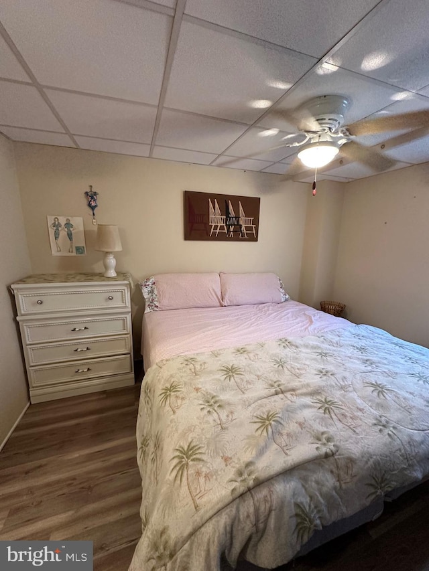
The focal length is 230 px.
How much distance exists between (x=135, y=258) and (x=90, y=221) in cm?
57

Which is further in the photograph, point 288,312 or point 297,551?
point 288,312

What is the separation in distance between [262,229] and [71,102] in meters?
2.26

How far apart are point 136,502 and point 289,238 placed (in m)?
3.10

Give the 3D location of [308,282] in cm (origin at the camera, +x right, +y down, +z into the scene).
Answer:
(136, -5, 331)

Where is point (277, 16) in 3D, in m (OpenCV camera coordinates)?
(0.23, -0.99, 0.85)

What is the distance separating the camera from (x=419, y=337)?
2334 millimetres

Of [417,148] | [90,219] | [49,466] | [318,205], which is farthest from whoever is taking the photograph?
[318,205]

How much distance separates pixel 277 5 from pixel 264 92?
47 cm

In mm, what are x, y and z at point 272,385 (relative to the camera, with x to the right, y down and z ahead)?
(307, 532, 1217)

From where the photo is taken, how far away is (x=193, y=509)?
692 mm

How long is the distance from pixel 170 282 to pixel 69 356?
1.17 metres

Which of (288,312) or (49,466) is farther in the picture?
(288,312)

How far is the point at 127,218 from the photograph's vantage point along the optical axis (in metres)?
2.48

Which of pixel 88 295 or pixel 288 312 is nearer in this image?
pixel 88 295

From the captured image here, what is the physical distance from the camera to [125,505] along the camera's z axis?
4.21 ft

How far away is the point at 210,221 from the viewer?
276cm

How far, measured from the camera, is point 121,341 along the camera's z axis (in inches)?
88.5

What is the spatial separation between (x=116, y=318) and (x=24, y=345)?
2.45 ft

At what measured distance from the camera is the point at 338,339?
179 cm

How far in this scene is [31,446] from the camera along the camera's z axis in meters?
1.62

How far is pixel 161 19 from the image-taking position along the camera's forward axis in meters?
0.87

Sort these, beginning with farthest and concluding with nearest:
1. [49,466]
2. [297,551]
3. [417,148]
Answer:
[417,148]
[49,466]
[297,551]
